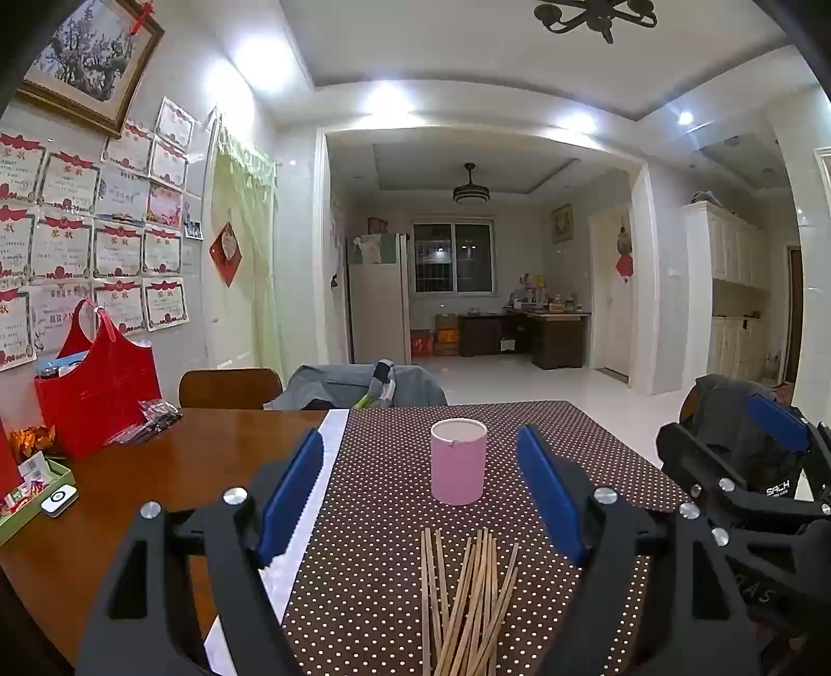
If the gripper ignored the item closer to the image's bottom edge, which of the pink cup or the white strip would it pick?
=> The pink cup
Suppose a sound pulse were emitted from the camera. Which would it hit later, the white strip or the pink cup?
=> The pink cup
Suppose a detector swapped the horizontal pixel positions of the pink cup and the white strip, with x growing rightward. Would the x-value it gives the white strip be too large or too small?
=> Too large
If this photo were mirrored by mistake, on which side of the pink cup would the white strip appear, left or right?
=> Right
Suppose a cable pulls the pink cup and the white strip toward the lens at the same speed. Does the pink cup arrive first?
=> No
